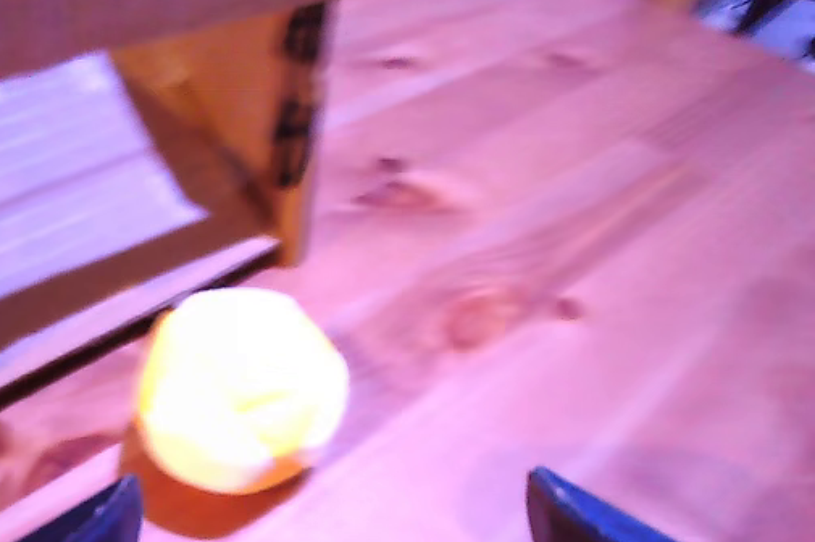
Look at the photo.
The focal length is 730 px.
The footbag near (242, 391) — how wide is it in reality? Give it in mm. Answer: 55 millimeters
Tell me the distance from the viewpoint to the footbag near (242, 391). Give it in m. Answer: 0.189 meters
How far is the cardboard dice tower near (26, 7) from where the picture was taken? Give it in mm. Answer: 156 millimeters
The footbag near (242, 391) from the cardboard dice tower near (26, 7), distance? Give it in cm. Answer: 10.1 centimeters
